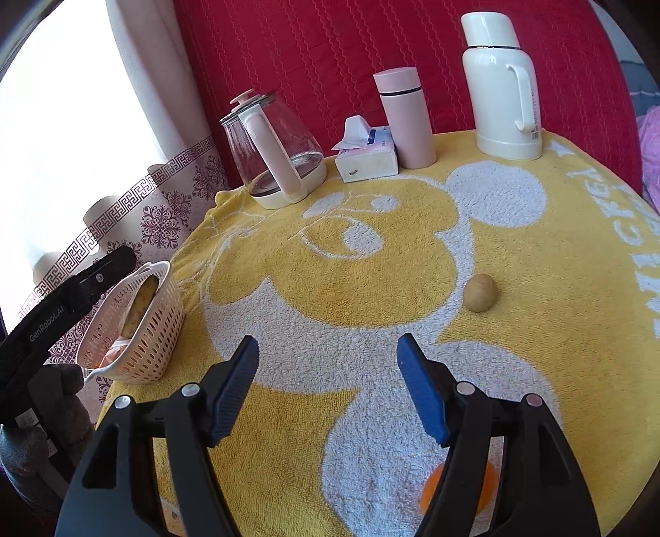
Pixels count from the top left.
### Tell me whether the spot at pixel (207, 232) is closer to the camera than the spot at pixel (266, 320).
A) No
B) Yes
A

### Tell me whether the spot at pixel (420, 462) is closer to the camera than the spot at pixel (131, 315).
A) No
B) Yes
B

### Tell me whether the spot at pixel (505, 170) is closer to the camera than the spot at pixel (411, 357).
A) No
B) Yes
A

